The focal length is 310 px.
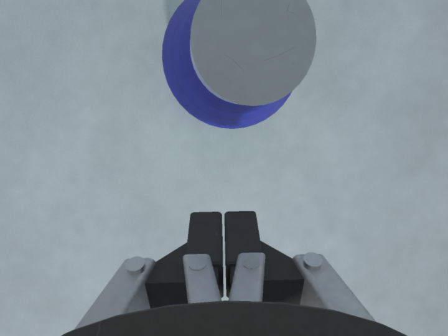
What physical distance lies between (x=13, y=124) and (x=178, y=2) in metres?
0.118

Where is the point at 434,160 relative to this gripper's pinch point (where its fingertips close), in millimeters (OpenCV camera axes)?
(146, -24, 118)

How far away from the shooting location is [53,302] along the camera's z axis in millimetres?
209

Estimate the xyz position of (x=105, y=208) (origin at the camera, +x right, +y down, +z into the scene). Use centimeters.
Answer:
(-7.6, 2.5, 19.9)

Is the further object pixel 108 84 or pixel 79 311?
pixel 79 311

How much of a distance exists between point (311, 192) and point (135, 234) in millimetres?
120

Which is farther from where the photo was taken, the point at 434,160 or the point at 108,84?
the point at 434,160

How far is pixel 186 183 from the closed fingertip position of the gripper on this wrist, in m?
0.106

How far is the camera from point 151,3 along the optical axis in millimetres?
176

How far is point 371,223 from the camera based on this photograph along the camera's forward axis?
22.3 cm

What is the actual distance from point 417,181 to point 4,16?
27.5cm

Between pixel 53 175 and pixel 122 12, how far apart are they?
0.104m

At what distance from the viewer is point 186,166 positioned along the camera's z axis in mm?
199

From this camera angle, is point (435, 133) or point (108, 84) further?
point (435, 133)

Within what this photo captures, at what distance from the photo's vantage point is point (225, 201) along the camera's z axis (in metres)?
0.207

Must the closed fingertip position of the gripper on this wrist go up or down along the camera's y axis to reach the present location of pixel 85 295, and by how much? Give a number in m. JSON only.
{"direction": "down", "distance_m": 0.067}

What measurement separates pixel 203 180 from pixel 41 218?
0.340 feet

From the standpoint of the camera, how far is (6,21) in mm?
170

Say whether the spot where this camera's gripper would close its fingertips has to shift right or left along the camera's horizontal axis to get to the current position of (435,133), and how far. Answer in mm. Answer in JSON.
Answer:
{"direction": "right", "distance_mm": 144}

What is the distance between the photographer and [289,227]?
8.51 inches

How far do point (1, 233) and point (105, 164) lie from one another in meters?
0.079

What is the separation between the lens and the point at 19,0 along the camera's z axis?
6.62 inches

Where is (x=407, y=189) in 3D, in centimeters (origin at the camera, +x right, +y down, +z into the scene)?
(12.9, 1.5, 22.0)

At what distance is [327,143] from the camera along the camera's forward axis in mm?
206

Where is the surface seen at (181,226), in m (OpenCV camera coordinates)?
(-0.028, 0.039, 0.207)
